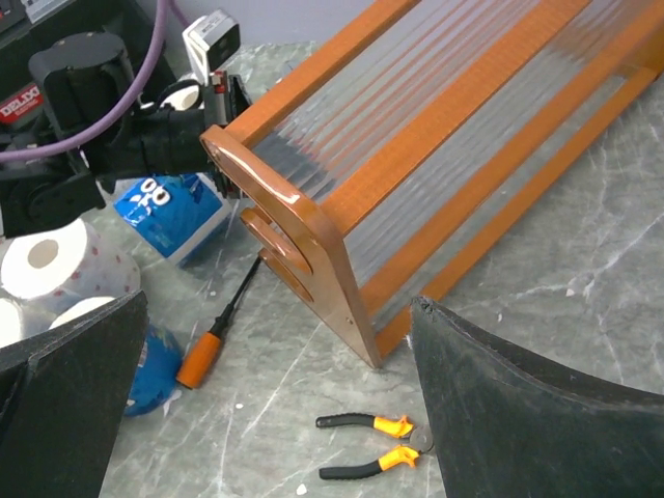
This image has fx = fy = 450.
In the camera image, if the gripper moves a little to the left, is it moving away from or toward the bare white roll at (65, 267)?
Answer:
Toward
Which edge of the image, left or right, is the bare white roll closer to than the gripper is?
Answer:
Left
